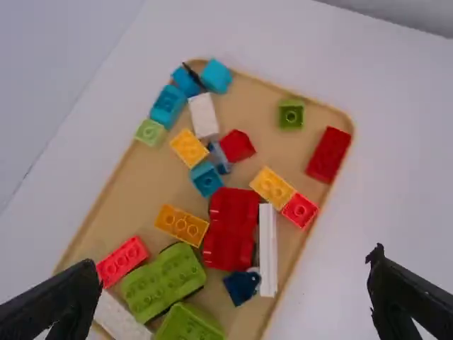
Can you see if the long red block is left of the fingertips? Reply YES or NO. NO
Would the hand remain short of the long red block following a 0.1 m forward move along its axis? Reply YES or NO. YES
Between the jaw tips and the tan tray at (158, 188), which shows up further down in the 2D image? the jaw tips
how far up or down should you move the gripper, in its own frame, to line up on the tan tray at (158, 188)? down by 0.111 m
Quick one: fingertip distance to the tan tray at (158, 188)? 0.297 m
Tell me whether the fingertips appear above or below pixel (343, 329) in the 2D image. above
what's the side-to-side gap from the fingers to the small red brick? right by 0.077 m
